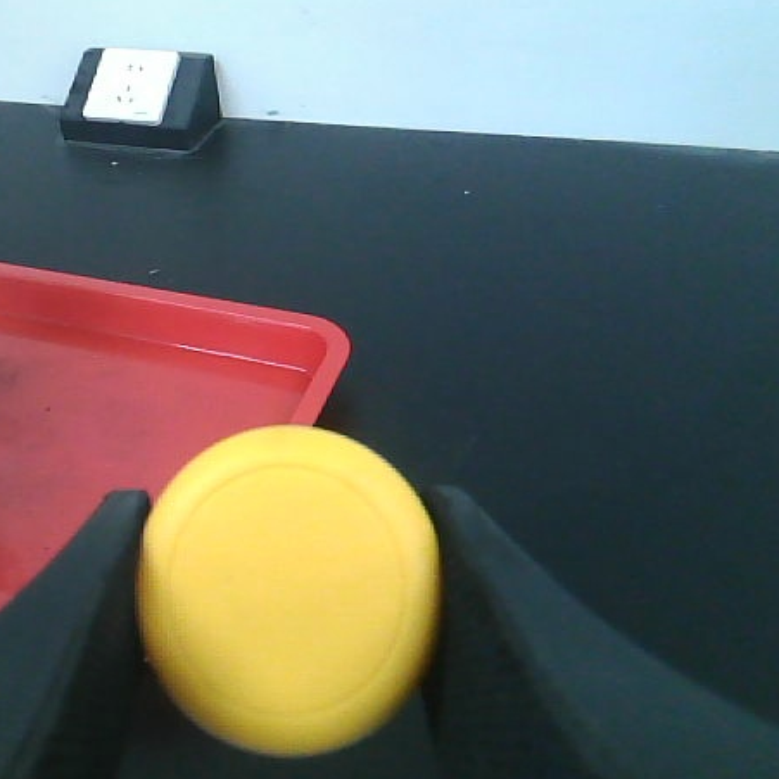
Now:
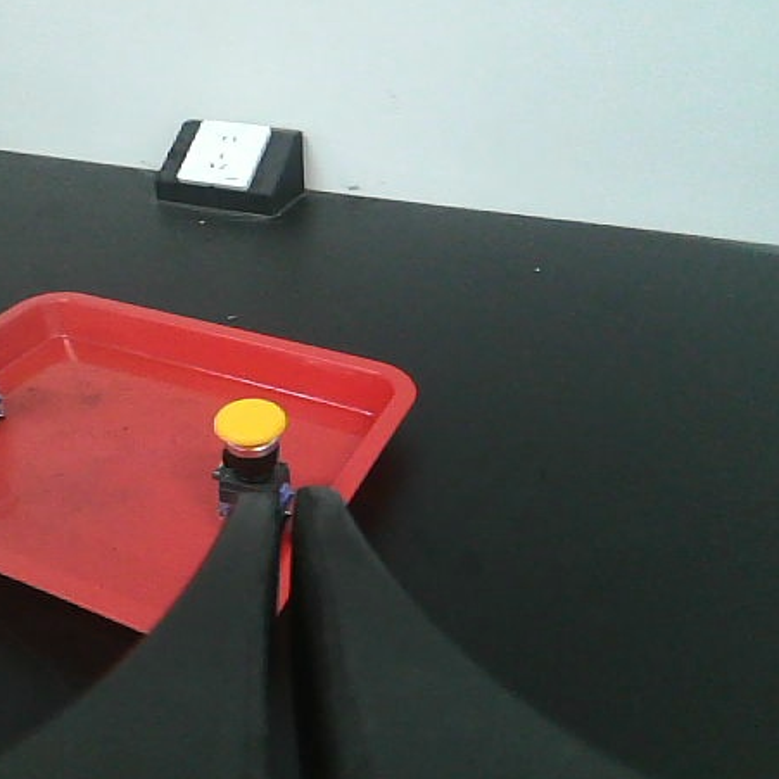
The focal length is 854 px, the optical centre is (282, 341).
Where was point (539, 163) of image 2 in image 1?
[464, 75]
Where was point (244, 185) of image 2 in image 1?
[155, 119]
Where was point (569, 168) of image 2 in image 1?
[494, 79]
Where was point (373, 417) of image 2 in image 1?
[309, 374]
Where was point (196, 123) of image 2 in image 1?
[97, 52]
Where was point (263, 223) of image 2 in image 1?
[180, 160]
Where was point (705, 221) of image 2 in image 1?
[634, 127]
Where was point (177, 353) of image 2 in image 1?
[97, 319]
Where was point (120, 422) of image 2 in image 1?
[42, 402]
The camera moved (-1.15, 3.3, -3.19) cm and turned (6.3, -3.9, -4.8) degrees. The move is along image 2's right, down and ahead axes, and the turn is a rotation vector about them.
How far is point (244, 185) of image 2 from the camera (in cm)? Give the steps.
Match in image 1: (155, 119)
Lens distortion: small
Without the rotation = (155, 119) rotated by (-6.3, 3.9, 4.8) degrees = (231, 211)
Disparity in y = 211 - 185 = 26 px
Pixels from centre = 211 - 341 = -130 px
Depth = (focal length × move down - pixels from centre × move ahead) / disparity = (854 × 3.3 - (-130) × (-3.19)) / 26 = (2818.2 - 414.7) / 26 = 2403.5 / 26 = 92.4 cm
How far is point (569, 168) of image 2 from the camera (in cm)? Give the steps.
Match in image 1: (494, 79)
Lens distortion: small
Without the rotation = (494, 79) rotated by (-6.3, 3.9, 4.8) degrees = (568, 195)
Disparity in y = 195 - 168 = 27 px
Pixels from centre = 195 - 341 = -146 px
Depth = (focal length × move down - pixels from centre × move ahead) / disparity = (854 × 3.3 - (-146) × (-3.19)) / 27 = (2818.2 - 465.74) / 27 = 2352.46 / 27 = 87.1 cm
